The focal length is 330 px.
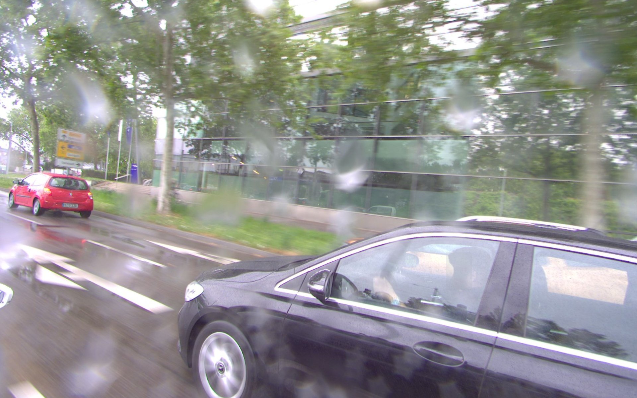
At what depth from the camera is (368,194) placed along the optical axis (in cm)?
1933

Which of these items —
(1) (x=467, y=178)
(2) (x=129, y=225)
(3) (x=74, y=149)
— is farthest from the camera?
(3) (x=74, y=149)

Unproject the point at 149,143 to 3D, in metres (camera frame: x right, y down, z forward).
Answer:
(-33.65, -12.15, 64.43)

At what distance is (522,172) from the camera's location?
50.2ft

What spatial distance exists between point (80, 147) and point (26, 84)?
596 cm

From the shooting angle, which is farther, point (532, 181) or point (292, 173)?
point (292, 173)

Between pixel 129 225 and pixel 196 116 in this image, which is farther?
pixel 196 116

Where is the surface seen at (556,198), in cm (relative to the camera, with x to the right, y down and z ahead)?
(1055, -40, 1458)

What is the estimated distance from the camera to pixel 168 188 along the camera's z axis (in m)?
14.7

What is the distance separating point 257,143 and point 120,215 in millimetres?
22802

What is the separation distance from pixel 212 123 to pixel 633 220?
810 inches

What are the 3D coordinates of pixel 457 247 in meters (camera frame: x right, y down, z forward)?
(0.71, 0.20, 1.71)

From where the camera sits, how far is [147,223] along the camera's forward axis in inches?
479

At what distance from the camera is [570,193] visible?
14353mm

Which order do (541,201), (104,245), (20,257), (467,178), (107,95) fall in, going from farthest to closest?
(20,257) > (107,95) > (467,178) > (541,201) > (104,245)

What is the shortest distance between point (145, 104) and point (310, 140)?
39.7 ft

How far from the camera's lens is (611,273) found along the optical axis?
146 cm

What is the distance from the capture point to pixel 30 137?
63.1 ft

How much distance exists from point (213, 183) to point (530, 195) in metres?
39.4

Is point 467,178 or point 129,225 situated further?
point 467,178

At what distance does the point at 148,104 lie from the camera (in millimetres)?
20315

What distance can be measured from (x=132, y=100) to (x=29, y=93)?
8.61 meters

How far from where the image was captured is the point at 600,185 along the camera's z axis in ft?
22.3
